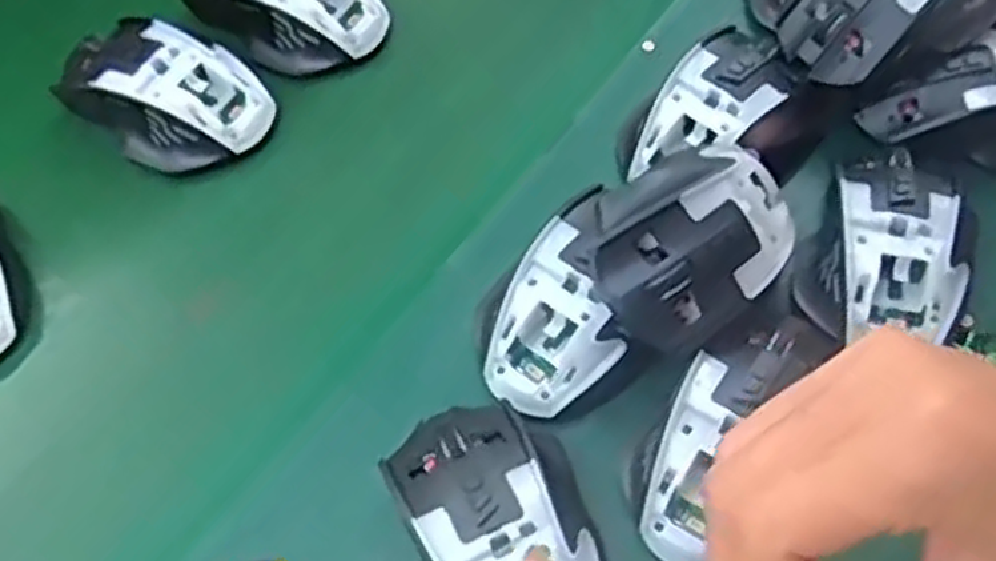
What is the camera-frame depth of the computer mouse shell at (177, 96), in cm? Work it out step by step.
Edges: (92, 37), (240, 159)
Real size across the view: about 9.9 cm
Size in the image = sqrt((240 - 92)^2 + (159 - 37)^2) = 192 px
Focal length: about 1000 px
Distance from the camera = focal length * real size / size in the image = 1000 * 9.9 / 192 = 51.6 cm
